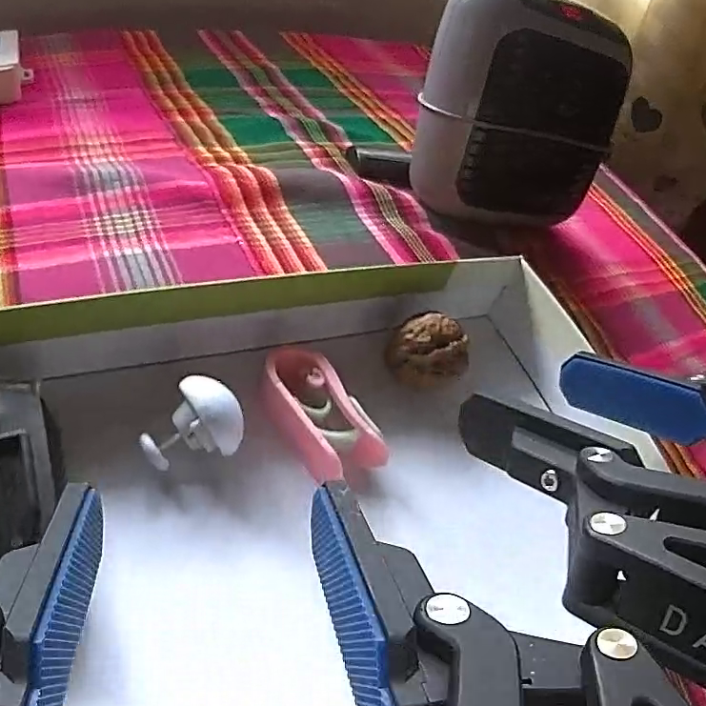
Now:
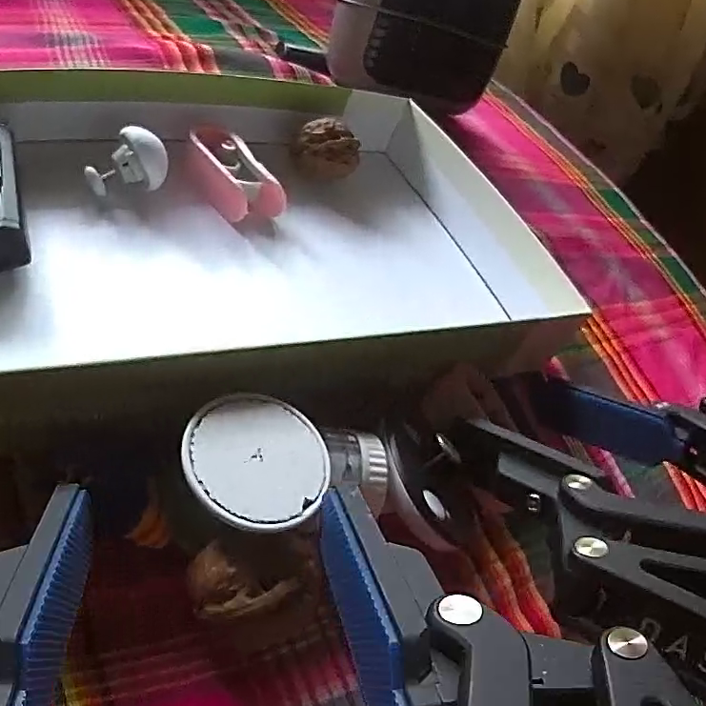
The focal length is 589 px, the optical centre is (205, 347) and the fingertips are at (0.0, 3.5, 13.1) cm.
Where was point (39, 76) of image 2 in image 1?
[69, 302]
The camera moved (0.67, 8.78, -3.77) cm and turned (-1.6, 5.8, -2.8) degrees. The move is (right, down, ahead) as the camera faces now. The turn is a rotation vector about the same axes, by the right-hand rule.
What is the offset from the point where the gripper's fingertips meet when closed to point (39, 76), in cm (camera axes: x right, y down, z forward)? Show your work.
Match in image 1: (69, 302)
Lens distortion: too large to triangulate
Estimated depth ≈ 20.8 cm
Right of the camera ≈ -6.5 cm
Down from the camera ≈ -10.7 cm
From the fingertips = (right, down, depth) − fingertips = (-6.5, -10.7, 20.8) − (0.0, 3.5, 13.1) = (-6.5, -14.2, 7.7) cm
Between the fingers? no
